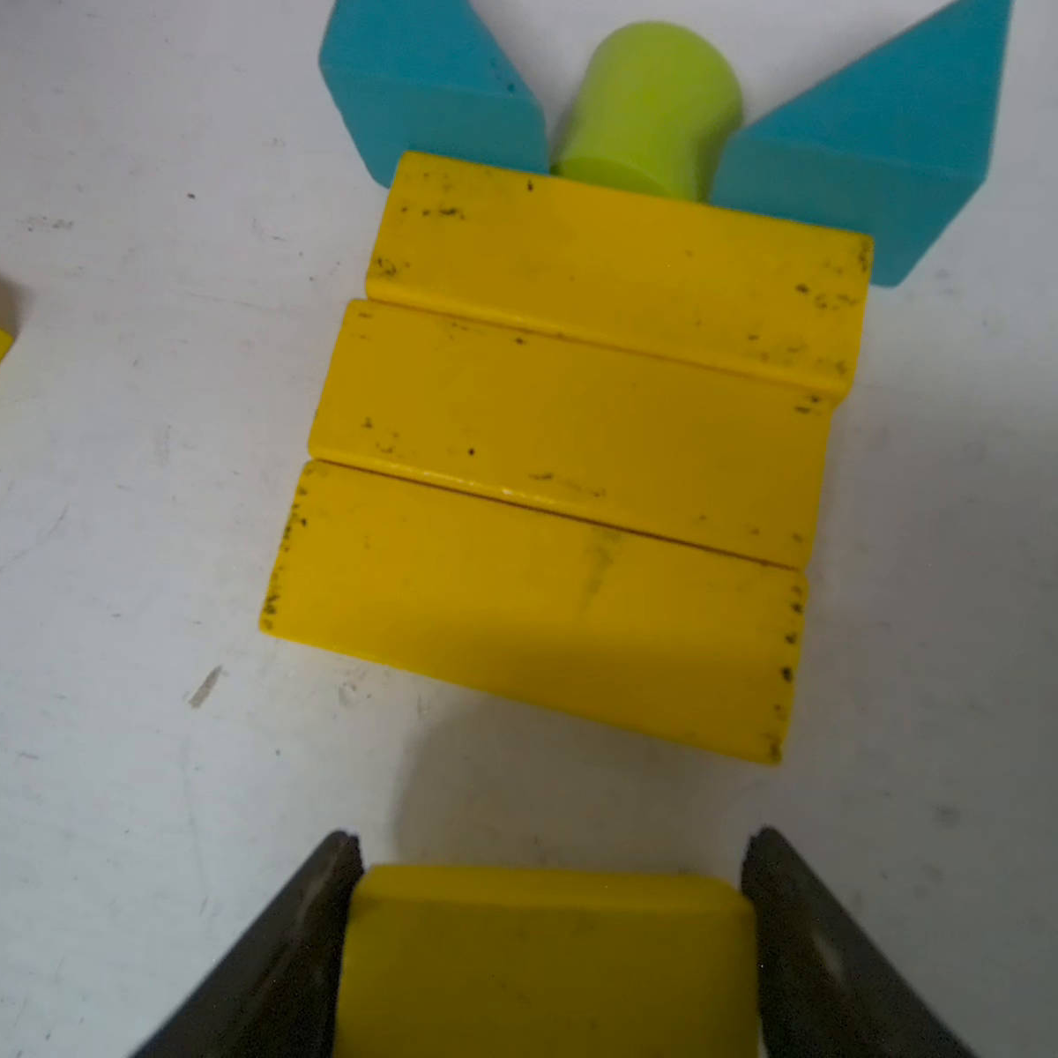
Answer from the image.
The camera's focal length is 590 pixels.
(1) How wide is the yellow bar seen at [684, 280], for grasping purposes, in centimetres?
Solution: The yellow bar seen at [684, 280]: about 2.8 cm.
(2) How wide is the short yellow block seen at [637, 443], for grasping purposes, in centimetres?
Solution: The short yellow block seen at [637, 443]: about 2.9 cm.
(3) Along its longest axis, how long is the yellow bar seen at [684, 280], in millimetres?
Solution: around 89 mm
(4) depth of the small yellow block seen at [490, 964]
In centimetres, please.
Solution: The small yellow block seen at [490, 964] sits about 8.2 cm away.
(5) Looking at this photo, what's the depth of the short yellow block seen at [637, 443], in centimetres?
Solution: Roughly 10.4 cm from the viewpoint.
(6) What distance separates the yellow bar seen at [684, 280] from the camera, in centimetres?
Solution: Maybe 10.7 cm.
